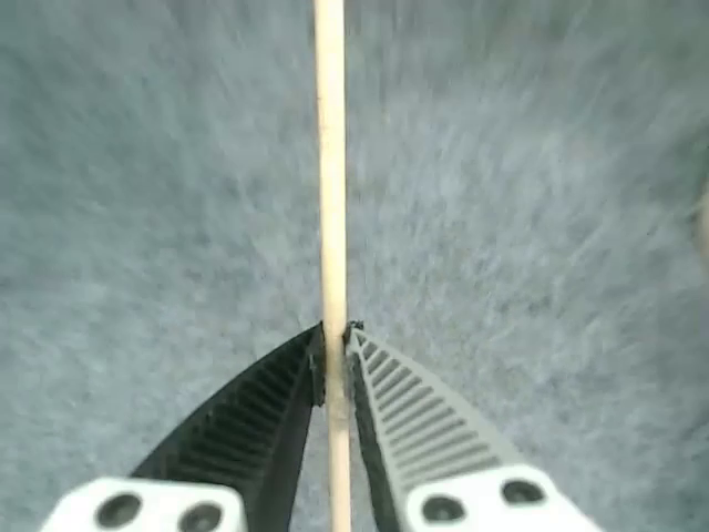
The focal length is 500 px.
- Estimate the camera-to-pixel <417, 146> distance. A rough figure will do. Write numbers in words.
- nineteen centimetres
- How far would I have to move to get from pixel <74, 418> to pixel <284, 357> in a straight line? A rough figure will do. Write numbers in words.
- fifteen centimetres
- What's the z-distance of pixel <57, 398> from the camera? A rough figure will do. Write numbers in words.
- twenty-two centimetres
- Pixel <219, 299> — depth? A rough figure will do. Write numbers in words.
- twenty-one centimetres
